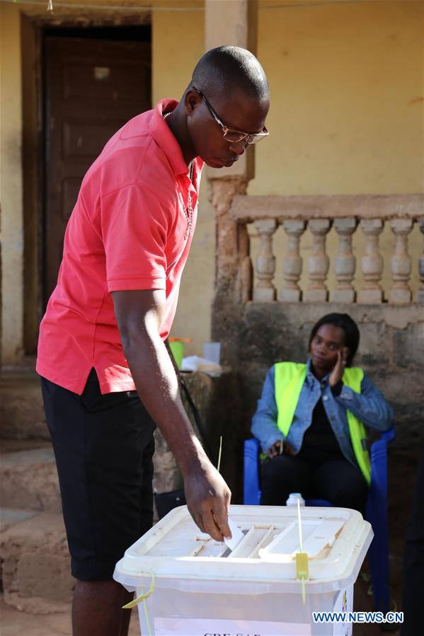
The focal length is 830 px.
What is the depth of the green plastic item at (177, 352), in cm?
485.2
